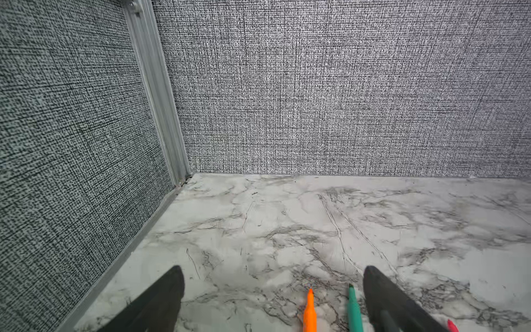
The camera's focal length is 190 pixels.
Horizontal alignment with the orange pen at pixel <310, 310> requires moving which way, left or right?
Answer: right
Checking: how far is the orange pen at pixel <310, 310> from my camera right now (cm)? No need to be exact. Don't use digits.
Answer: twenty-two centimetres
